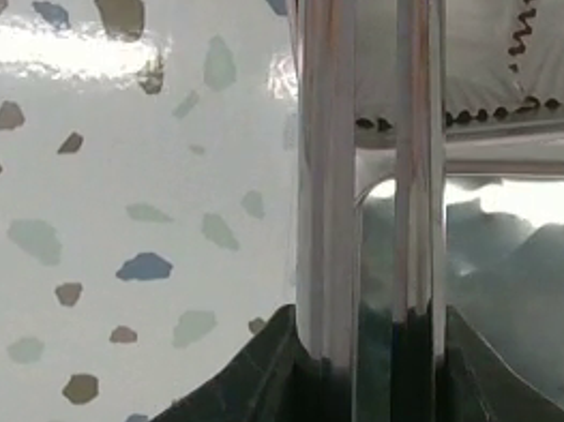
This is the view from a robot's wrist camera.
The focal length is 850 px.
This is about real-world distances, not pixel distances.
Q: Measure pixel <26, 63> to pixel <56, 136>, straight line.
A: ~2.4cm
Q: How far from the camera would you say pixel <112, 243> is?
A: It's 29.4cm away.
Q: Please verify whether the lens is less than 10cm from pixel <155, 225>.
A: No
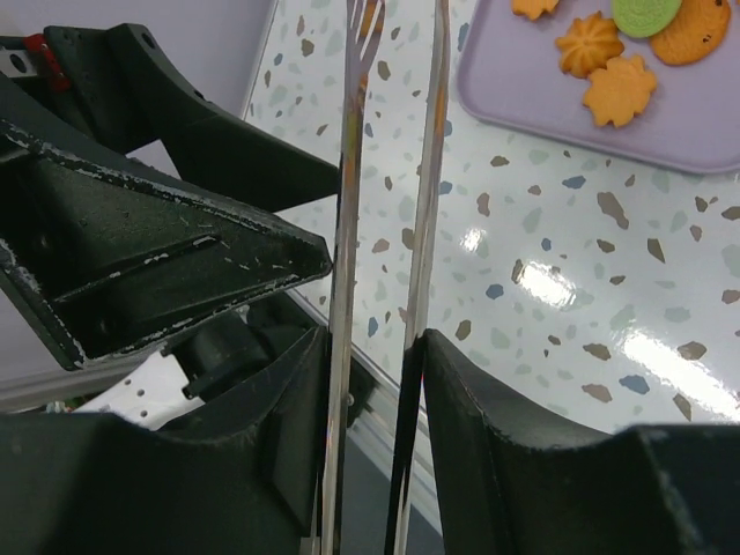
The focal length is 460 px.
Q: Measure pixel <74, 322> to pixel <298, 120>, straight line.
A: ~41.4cm
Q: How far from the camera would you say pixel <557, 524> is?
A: It's 5.1cm away.
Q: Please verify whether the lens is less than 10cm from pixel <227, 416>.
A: Yes
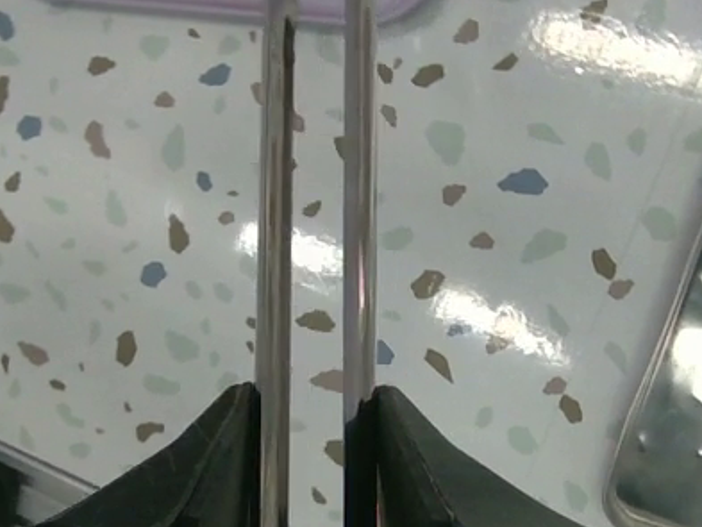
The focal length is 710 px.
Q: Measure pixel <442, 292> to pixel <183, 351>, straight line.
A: ~13.8cm
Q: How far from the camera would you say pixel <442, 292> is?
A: It's 32.1cm away.
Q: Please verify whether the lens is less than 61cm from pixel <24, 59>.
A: Yes
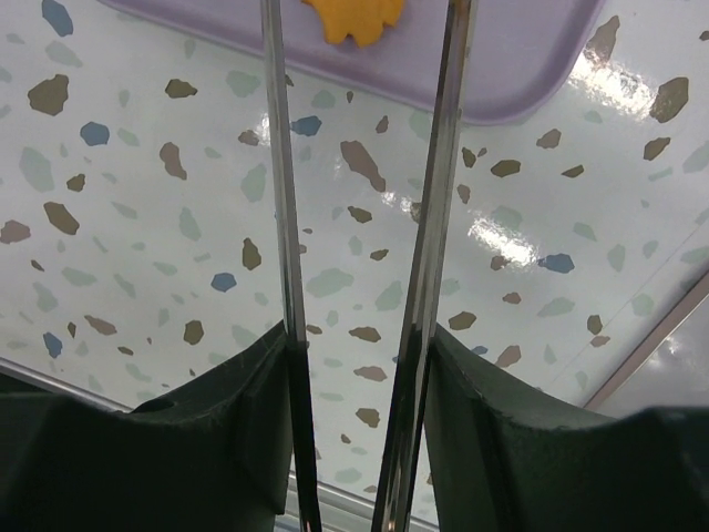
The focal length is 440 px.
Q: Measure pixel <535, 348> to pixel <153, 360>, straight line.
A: ~24.4cm
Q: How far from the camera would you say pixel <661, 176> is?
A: It's 20.6cm away.
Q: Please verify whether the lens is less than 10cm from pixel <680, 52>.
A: No
